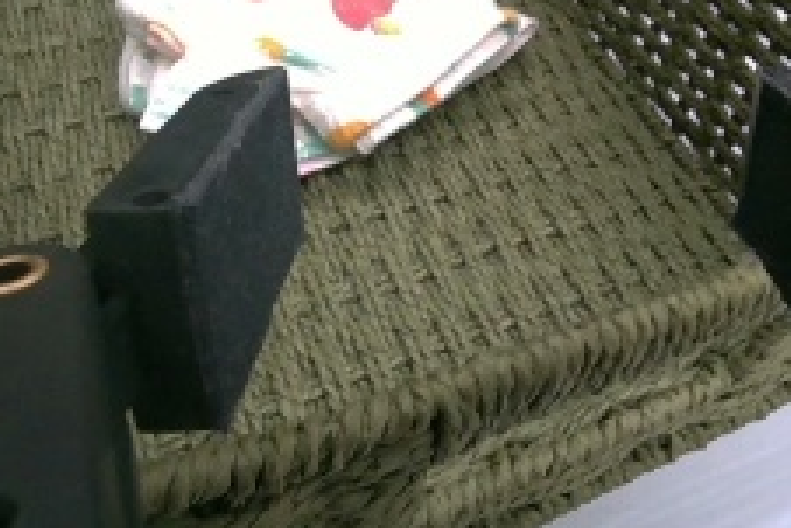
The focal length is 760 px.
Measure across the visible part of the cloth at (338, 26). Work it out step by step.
Physical size ≈ 13.9 cm
Edge pixels: (122, 59), (496, 2)
Size in pixels = √((496 − 122)² + (59 − 2)²) = 378 px
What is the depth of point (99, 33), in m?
0.299
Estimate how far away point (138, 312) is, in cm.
7.7
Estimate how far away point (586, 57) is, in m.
0.341
